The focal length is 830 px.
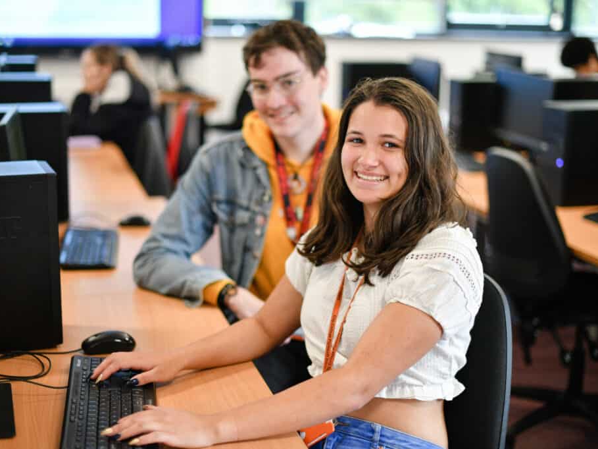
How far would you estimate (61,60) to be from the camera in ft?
19.5

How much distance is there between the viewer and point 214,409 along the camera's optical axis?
4.59 feet

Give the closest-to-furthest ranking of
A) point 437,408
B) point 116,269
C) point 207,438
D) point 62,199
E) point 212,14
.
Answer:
point 207,438 → point 437,408 → point 116,269 → point 62,199 → point 212,14

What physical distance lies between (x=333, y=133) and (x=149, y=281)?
63cm

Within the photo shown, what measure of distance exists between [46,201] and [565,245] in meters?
1.71

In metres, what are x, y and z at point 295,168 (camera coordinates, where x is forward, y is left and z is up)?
(2.19, 0.01, 0.15)

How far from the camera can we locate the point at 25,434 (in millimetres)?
1301

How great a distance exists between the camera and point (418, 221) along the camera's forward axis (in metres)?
1.48

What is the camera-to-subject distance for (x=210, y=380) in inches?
60.5

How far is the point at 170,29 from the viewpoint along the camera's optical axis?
242 inches

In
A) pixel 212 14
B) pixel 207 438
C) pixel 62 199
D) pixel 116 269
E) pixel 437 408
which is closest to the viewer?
pixel 207 438

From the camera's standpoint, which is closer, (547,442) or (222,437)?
(222,437)

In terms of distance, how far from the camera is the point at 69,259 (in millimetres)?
2271

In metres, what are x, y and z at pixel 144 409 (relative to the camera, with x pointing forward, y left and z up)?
(1.36, 0.25, -0.30)

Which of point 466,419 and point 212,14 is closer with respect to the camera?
point 466,419

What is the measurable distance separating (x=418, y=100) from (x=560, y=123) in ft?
5.75

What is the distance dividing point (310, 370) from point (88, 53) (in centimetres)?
387

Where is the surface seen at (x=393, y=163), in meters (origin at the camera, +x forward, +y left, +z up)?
(1.48, -0.17, 0.11)

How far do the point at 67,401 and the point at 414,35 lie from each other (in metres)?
5.96

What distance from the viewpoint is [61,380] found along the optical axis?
1.51 metres

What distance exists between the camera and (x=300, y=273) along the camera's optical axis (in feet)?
5.43

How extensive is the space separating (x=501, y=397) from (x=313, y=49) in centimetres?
109
